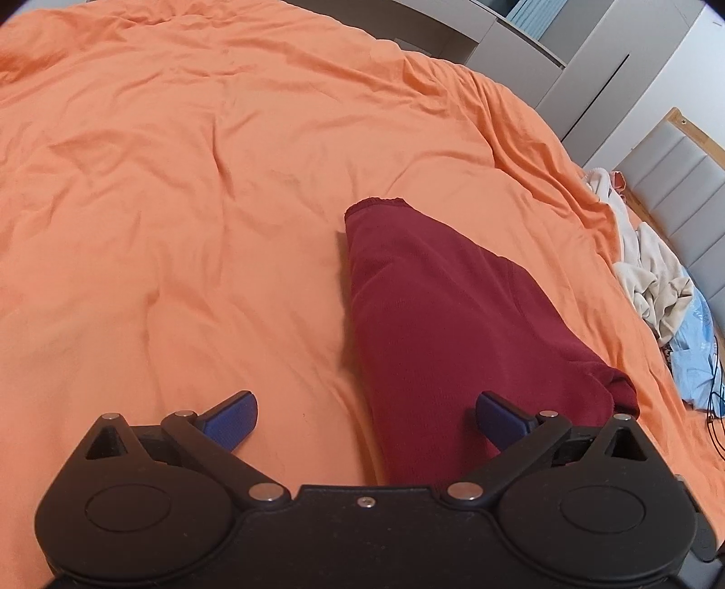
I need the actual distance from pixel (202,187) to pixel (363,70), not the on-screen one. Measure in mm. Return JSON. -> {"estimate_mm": 575}
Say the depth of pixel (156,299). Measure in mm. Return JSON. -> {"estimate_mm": 196}
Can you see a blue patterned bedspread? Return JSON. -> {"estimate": false}
